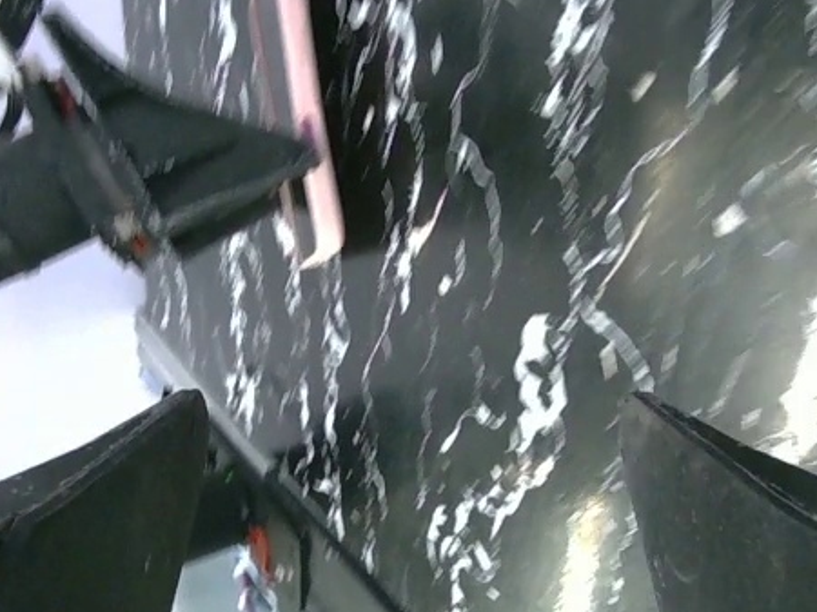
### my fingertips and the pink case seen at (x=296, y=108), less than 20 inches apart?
yes

